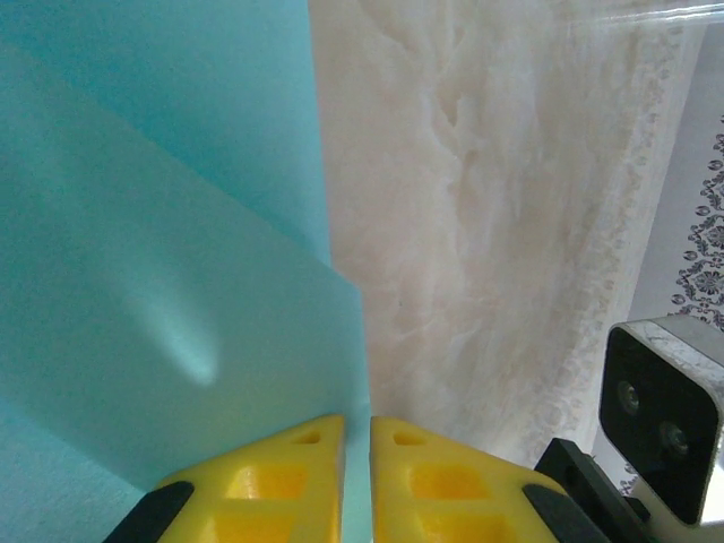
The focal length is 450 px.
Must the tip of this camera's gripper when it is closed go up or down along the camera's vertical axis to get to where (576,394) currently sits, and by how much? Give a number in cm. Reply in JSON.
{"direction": "down", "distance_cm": 6.7}

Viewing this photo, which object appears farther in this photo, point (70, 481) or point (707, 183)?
point (707, 183)

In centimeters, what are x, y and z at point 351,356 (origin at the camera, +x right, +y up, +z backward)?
(-0.1, -1.9, -10.5)

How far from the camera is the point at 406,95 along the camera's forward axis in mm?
106

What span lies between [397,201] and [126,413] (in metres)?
0.08

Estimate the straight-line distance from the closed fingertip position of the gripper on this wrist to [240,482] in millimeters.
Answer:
31

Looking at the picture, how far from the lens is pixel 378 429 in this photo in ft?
0.27

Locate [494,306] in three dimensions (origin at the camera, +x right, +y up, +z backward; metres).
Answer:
(0.058, -0.013, -0.183)

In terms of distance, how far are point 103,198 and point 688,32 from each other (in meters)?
0.55

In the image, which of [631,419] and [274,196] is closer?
[274,196]

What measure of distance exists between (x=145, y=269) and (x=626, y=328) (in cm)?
13.3

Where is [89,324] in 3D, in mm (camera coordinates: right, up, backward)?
(-35, -7, -59)

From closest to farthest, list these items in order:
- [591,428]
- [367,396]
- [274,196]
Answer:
1. [274,196]
2. [367,396]
3. [591,428]

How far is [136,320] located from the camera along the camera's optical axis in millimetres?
64

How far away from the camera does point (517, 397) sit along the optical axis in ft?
0.78

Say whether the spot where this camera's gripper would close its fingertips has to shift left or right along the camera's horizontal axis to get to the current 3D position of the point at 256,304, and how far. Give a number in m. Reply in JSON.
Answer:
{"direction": "left", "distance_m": 0.018}

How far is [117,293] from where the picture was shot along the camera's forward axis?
61 mm

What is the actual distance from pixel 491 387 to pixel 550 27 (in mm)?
148

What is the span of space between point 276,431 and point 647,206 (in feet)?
1.67

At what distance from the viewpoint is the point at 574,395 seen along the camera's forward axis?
1.211ft

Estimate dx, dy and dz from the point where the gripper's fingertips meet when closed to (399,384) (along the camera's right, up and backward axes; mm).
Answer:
(13, 1, -41)

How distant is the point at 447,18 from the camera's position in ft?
0.37

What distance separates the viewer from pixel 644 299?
1.937 feet

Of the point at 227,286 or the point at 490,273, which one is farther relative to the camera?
the point at 490,273

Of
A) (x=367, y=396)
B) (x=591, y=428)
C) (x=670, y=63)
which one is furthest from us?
(x=591, y=428)

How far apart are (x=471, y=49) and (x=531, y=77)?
0.05 meters

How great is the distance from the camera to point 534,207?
0.636ft
